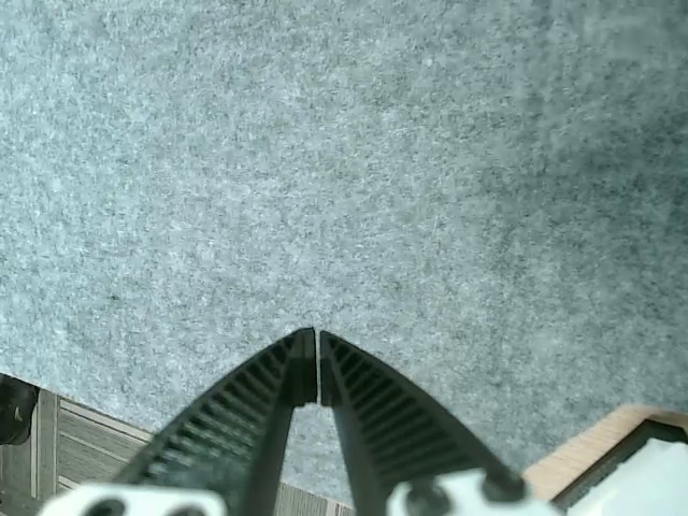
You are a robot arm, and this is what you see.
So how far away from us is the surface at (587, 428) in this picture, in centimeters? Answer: The surface at (587, 428) sits about 19.9 cm away.
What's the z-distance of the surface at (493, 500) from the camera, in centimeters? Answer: The camera is 7.4 cm from the surface at (493, 500).
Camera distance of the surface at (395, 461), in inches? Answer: Approximately 3.4 in.
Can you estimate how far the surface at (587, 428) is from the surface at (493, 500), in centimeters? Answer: ~15.0 cm
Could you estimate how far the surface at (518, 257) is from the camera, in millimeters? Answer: Roughly 204 mm from the viewpoint.
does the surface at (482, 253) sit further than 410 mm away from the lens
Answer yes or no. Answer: no
